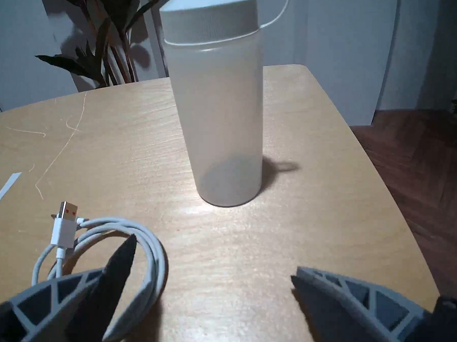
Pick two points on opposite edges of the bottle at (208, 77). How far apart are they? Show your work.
Actual size ≈ 4.7 cm
Endpoints: (170, 81), (262, 72)
Apparent size = √((262 − 170)² + (81 − 72)²) = 92 px
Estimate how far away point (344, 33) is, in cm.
113.7
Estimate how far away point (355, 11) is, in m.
1.055
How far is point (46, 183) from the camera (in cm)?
23.4
